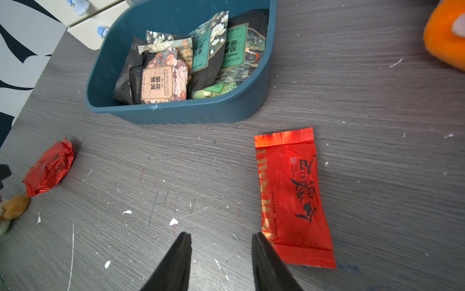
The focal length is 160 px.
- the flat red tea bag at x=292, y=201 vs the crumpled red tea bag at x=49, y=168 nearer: The flat red tea bag
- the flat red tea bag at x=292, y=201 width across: 4.9 cm
